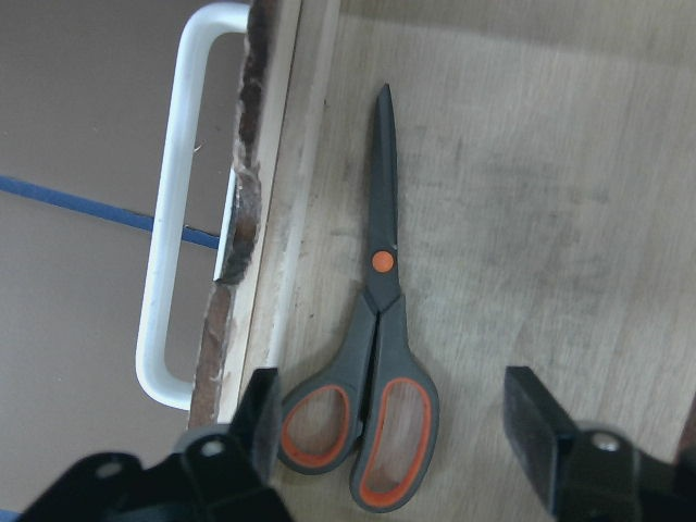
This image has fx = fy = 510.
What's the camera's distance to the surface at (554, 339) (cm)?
23.9 centimeters
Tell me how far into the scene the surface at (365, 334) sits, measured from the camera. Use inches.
9.2 inches
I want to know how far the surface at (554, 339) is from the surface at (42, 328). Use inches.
13.1 inches
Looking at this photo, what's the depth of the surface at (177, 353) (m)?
0.360 meters
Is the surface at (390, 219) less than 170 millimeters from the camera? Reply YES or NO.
NO
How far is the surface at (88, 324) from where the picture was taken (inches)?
13.9 inches
